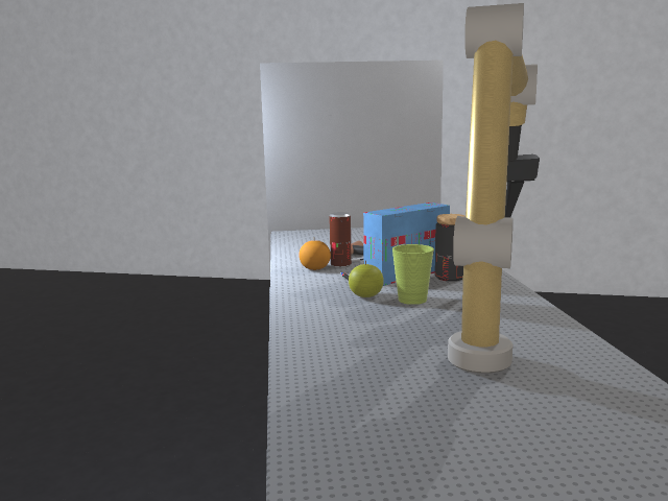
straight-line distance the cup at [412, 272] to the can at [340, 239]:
0.33 metres
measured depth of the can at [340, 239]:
1.48 metres
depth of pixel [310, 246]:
1.45 metres
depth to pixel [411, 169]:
1.97 metres
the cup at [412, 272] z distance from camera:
1.18 metres
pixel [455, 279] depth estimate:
1.35 metres
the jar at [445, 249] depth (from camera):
1.34 metres
